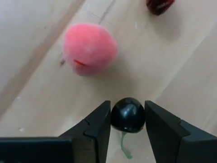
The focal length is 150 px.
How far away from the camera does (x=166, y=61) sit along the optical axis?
0.114 m

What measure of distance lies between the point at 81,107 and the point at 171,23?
0.095m

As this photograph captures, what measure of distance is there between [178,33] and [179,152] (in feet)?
0.294

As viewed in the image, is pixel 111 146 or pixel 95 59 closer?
pixel 95 59

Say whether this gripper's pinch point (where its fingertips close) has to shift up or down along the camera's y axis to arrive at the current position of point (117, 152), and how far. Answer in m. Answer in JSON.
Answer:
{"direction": "down", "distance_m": 0.040}

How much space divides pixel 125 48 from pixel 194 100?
0.243 feet

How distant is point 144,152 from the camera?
4.90 inches

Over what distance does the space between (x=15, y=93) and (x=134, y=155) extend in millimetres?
106

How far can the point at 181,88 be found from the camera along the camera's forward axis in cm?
11.8

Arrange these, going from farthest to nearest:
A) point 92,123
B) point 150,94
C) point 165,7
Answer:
point 150,94
point 165,7
point 92,123

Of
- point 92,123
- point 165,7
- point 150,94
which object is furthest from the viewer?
point 150,94

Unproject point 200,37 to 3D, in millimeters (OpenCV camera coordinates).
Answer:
(74, -36, 113)

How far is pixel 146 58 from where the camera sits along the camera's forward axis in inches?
4.43

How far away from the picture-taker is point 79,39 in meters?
0.082

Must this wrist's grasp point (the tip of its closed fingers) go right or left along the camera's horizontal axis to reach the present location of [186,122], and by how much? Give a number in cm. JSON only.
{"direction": "right", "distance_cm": 2.1}

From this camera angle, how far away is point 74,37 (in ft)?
0.270

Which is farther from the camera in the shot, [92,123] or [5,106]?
[5,106]

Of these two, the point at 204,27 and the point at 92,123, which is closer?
the point at 92,123

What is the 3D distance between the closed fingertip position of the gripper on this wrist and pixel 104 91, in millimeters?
24

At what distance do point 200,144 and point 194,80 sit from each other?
8.6cm

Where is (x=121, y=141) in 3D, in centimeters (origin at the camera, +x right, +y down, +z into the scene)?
(1.1, 5.0, 12.1)

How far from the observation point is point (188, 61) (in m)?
0.115

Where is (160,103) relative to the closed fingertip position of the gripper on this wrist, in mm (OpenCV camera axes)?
(27, -2, 10)

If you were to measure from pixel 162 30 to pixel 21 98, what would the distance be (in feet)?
0.385

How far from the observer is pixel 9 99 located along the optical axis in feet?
0.360

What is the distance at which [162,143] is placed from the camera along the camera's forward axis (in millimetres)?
74

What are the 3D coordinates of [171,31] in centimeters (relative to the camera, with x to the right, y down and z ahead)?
(4.9, -3.9, 11.1)
